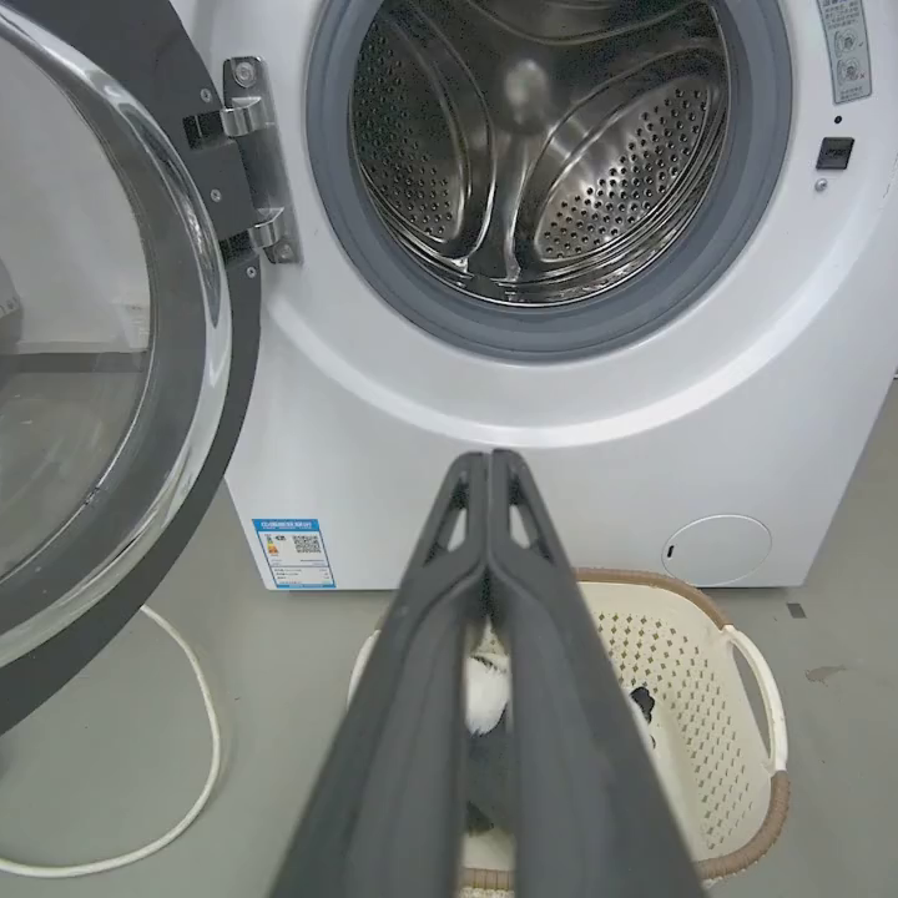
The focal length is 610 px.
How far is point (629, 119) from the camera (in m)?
0.74
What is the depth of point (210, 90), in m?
0.36
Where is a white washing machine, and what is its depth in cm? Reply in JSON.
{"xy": [627, 191], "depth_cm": 77.3}
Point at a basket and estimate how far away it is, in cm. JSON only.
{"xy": [672, 644], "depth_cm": 55.5}
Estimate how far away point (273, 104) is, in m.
0.41
